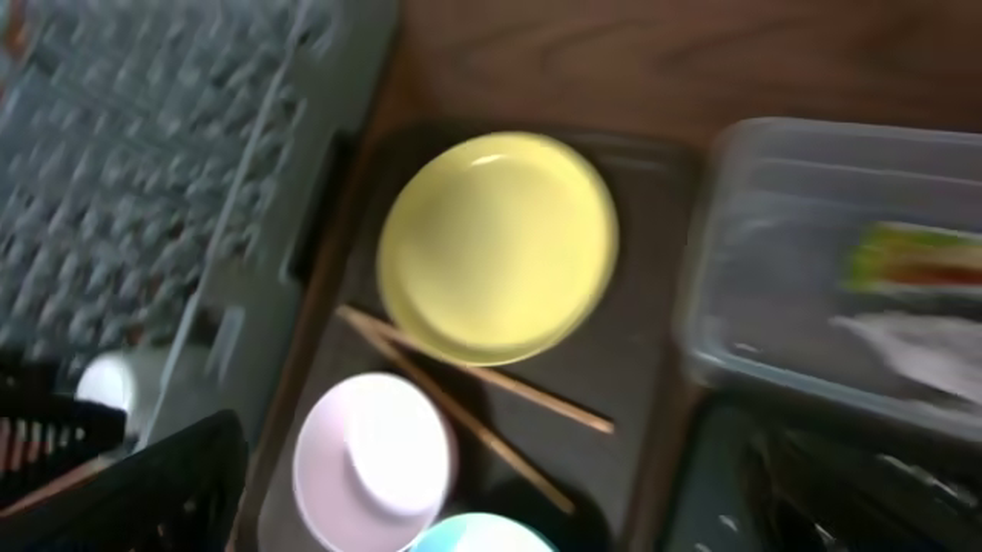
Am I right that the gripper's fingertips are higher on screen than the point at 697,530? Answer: yes
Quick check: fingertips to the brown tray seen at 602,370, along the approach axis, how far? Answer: 21.8 cm
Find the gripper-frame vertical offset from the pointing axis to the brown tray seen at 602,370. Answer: down by 13.5 cm
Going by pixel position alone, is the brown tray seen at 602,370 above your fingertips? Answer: yes
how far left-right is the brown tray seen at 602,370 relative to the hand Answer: right by 7.9 cm
